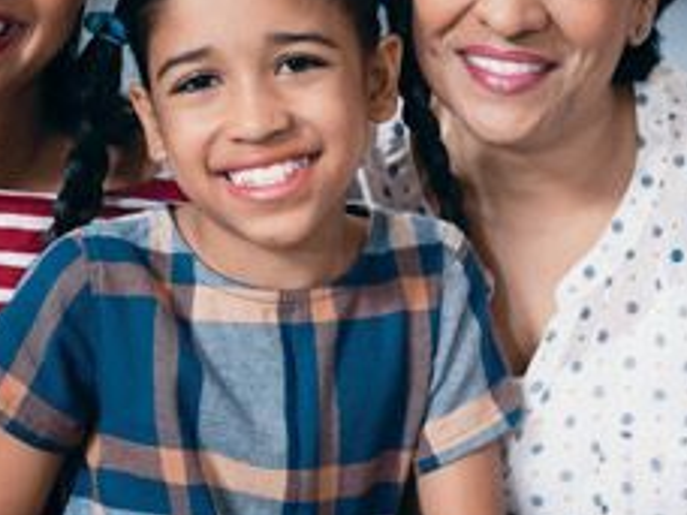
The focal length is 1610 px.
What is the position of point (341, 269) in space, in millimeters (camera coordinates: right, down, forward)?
(-1, 8, 1149)

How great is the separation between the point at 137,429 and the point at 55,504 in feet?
0.37

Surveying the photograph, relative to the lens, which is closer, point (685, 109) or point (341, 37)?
point (341, 37)

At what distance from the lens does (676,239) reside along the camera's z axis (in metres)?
1.26

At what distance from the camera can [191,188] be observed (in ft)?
3.60

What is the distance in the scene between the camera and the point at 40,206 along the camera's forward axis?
1.26 metres

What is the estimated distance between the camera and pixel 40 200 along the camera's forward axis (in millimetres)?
1257

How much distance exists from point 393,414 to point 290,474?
0.30 feet

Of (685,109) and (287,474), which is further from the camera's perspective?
(685,109)

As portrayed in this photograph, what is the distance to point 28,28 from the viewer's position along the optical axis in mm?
1168

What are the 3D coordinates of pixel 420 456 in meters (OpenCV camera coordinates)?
(0.06, 0.14, 1.16)

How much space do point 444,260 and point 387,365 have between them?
10cm

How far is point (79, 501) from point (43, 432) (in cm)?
6

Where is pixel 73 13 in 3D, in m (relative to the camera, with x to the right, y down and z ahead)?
(-0.20, -0.18, 1.19)

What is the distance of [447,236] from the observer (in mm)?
1191

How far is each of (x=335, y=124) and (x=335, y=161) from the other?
2 cm

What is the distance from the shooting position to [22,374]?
42.8 inches

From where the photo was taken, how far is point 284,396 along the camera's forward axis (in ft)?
3.64

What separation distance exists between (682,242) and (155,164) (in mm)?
424

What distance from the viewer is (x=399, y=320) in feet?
3.75
